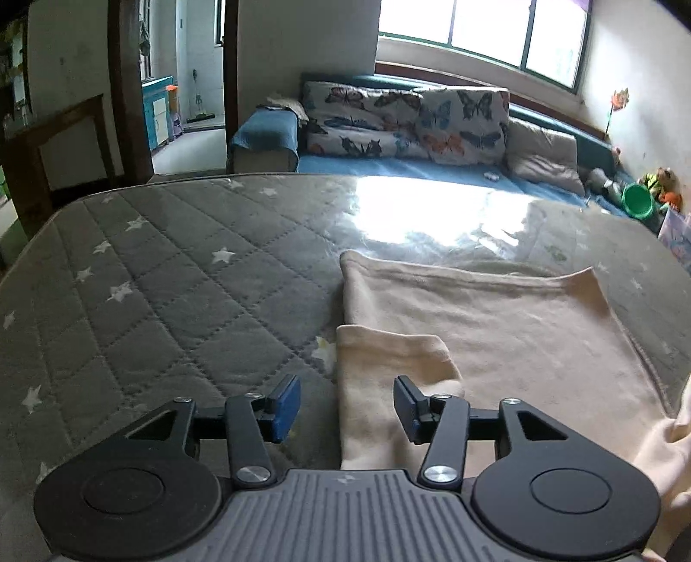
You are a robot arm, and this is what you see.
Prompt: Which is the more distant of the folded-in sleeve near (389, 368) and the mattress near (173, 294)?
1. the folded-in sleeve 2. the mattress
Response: 2

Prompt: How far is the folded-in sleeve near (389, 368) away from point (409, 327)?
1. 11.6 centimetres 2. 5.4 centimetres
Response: 2

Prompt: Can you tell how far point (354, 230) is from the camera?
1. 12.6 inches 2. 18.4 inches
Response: 1

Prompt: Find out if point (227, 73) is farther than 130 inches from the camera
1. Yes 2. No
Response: 2

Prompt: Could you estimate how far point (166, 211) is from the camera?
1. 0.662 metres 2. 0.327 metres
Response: 2

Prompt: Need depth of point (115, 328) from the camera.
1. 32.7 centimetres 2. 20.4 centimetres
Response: 2

